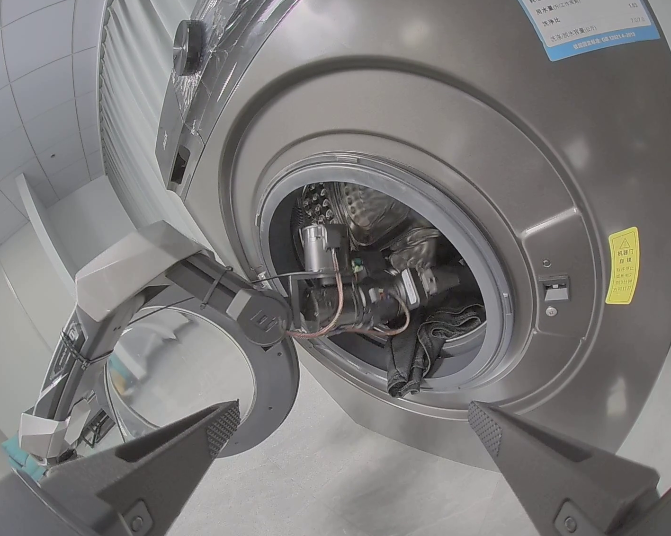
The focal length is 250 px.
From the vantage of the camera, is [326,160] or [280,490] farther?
[280,490]

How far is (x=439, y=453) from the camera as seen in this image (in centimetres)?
42.3

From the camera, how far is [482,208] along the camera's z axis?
0.144m

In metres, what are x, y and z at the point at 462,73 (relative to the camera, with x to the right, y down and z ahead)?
(0.066, -0.104, 0.100)

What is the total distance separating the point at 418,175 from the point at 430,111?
0.144 feet

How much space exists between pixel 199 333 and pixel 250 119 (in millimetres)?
339

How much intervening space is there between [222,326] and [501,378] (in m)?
0.405

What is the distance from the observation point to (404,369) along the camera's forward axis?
0.311m

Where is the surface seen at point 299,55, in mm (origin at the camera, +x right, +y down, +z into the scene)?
(-27, -151, 141)

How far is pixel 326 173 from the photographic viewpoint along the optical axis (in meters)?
0.199

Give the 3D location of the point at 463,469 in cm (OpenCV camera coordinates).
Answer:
(27.0, 42.8, 38.3)

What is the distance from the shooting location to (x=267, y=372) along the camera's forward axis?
418 mm

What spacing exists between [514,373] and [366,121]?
0.264 m

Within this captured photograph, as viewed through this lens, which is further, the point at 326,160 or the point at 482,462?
the point at 482,462

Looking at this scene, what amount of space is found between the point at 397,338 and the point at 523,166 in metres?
0.296

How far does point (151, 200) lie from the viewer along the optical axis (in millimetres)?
2081

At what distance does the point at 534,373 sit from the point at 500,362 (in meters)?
0.036

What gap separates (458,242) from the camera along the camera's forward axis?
16.3 centimetres

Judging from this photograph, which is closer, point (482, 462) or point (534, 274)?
point (534, 274)

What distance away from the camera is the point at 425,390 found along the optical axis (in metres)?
0.303

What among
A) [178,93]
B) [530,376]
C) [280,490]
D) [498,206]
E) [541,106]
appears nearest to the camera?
[541,106]

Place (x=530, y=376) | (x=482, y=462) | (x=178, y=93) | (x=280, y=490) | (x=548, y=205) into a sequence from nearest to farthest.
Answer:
(x=548, y=205)
(x=530, y=376)
(x=178, y=93)
(x=482, y=462)
(x=280, y=490)

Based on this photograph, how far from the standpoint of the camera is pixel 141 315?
1.146ft
